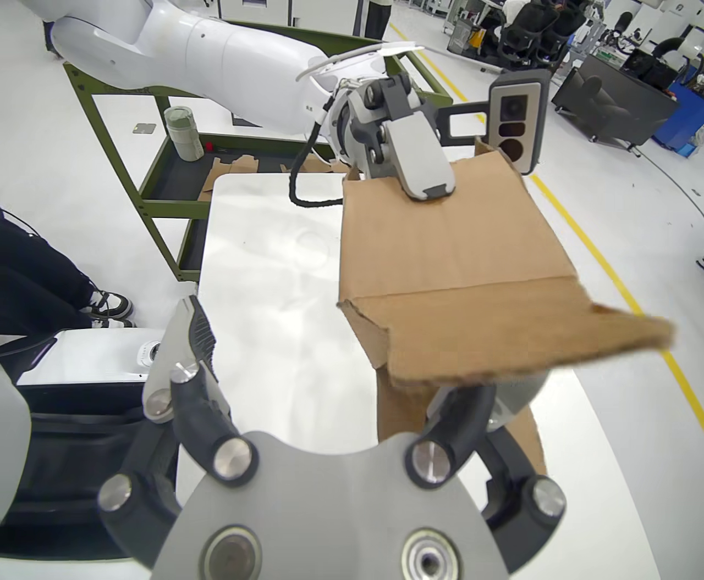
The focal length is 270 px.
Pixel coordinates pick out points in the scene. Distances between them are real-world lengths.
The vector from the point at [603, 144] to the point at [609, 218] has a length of 1.737 metres.
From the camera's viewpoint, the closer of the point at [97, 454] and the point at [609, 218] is the point at [97, 454].
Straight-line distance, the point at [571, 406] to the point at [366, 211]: 0.493 metres.
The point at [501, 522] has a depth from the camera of 0.060 metres.
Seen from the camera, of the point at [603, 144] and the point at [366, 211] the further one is the point at [603, 144].
